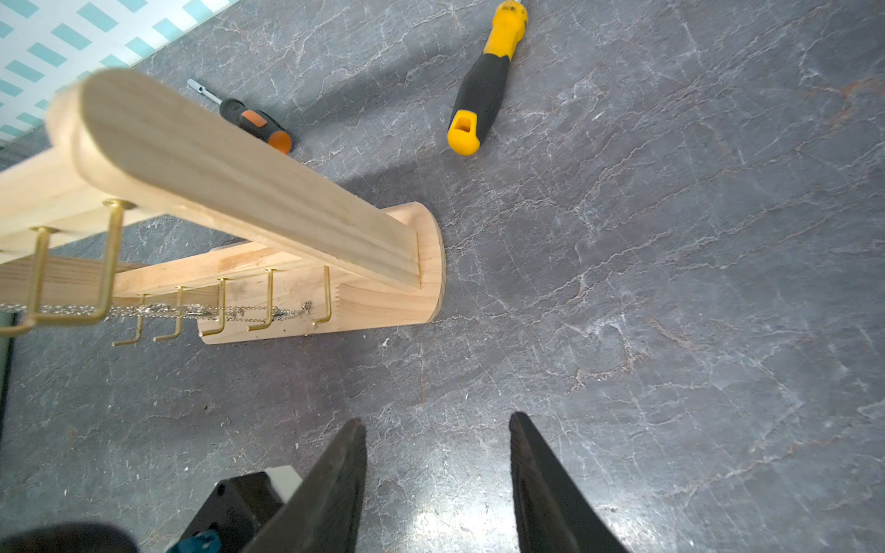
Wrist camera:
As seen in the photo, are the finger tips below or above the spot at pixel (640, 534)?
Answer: above
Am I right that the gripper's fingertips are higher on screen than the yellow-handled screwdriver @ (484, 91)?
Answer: no
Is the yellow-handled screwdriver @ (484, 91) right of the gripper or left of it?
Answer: right
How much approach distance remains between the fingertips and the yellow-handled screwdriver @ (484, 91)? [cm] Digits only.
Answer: 19.6
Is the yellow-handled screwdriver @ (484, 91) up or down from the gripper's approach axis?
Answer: up
